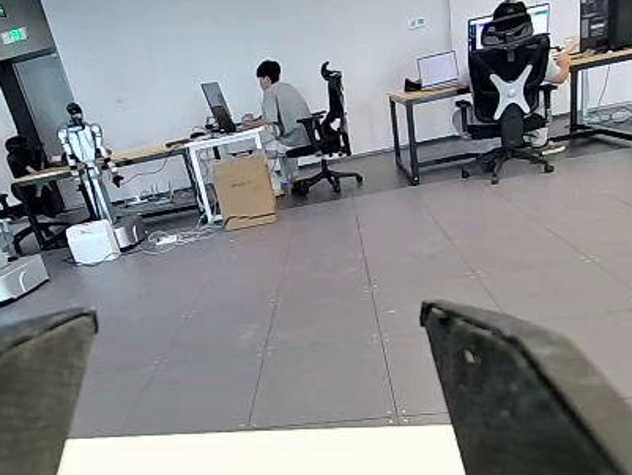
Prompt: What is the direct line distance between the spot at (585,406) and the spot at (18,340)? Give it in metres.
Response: It comes to 0.079 metres.

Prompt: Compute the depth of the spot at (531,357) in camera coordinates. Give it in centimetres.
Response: It's 6.8 centimetres away.

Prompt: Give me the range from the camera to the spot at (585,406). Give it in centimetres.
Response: The camera is 6.1 centimetres from the spot at (585,406).

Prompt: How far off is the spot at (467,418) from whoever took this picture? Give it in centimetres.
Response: 8.4 centimetres.

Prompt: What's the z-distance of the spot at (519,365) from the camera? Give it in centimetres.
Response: That's 6.9 centimetres.

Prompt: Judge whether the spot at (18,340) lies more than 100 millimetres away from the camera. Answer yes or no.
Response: No

